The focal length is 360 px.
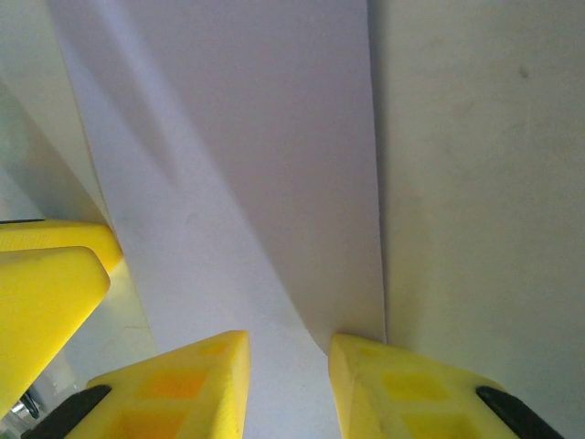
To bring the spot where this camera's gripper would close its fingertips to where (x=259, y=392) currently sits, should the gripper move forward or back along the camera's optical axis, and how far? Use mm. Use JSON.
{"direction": "forward", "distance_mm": 22}

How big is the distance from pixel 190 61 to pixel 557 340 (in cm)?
9.1

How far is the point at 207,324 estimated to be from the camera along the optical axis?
0.12 meters

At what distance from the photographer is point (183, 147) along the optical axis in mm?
92

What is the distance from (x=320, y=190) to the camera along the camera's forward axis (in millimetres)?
75

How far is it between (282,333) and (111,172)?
0.07 metres

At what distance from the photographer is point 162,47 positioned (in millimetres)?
84

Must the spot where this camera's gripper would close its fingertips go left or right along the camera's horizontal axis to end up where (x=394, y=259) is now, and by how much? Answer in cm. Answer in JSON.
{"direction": "right", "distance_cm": 1.9}

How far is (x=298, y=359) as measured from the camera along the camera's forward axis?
9.8 cm

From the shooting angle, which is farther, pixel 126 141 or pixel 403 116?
pixel 126 141

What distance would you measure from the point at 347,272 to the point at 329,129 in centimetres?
3.1

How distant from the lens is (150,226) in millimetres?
114

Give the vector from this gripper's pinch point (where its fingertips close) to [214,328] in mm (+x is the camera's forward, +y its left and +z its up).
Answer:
(23, 26, -2)

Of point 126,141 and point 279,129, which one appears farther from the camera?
point 126,141

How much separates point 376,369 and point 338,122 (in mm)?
48

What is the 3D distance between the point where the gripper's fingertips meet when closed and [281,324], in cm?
0.7

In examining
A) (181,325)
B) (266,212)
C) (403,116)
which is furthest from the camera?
(181,325)

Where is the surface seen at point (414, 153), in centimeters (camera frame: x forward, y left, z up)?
(6.2, -2.1, 1.1)

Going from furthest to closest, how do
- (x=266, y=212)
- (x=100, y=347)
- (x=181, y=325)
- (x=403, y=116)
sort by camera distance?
(x=100, y=347) > (x=181, y=325) > (x=266, y=212) > (x=403, y=116)

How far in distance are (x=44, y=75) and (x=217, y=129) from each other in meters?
0.08

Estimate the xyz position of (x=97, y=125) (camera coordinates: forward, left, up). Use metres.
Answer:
(0.110, 0.060, 0.029)

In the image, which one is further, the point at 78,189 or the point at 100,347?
the point at 100,347

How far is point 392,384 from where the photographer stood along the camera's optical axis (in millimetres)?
66

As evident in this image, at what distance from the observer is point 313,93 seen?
2.67 inches

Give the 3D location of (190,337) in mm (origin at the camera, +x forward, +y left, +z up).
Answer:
(128, 36, -42)

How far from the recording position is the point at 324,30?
0.205ft

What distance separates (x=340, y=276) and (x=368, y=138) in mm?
31
